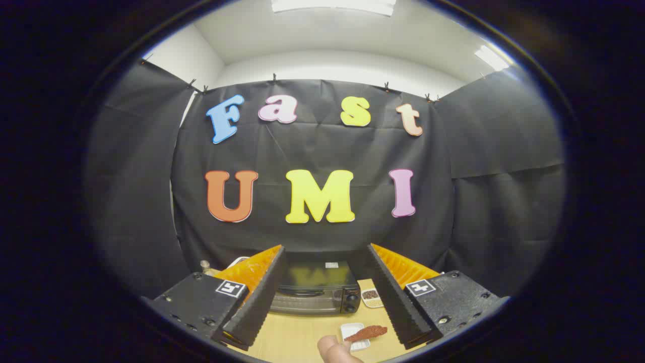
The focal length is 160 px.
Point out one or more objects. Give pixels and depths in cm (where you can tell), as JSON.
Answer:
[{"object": "small white dish", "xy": [347, 330]}, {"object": "counter", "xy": [297, 338]}, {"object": "toaster oven", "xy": [313, 287], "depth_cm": 39.7}]

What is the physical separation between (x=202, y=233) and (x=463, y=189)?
63.56 inches

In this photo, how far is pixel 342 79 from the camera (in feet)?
3.111

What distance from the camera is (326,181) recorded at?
828mm

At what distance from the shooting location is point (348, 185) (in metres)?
0.838

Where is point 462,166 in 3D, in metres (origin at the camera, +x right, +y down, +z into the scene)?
(0.890, -0.137, 0.773)

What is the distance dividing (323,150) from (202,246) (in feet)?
3.148

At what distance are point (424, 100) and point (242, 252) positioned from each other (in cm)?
177.3

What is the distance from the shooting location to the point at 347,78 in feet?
3.128

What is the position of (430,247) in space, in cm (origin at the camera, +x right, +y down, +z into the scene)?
(65.6, 46.4, 80.1)

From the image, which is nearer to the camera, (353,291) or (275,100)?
(353,291)

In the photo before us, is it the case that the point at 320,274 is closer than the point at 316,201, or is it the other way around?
the point at 320,274

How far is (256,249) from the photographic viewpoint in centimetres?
71.0

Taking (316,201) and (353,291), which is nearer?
(353,291)

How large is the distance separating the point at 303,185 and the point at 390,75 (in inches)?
50.40

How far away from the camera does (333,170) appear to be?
33.23 inches

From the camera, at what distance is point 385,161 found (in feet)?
2.885

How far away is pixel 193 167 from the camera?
0.712 m
